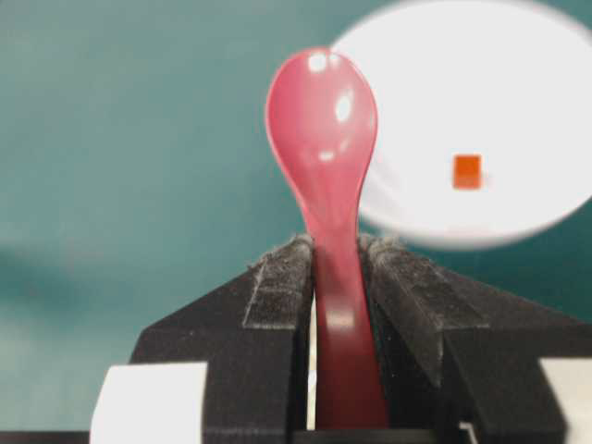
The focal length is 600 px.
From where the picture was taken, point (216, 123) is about 40 centimetres away.
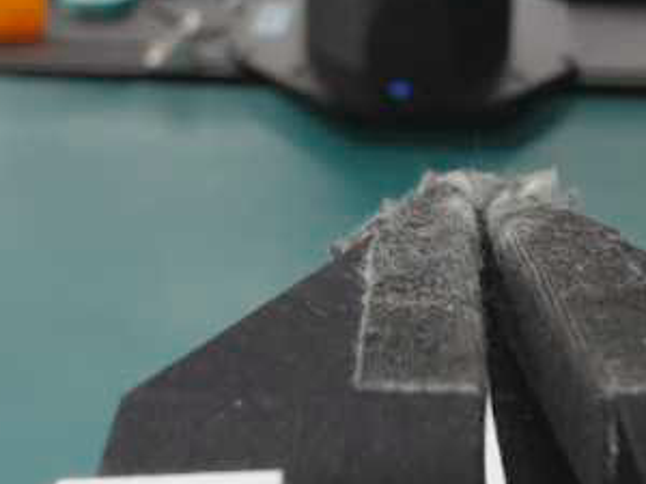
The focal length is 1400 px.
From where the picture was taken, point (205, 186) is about 73 centimetres away.
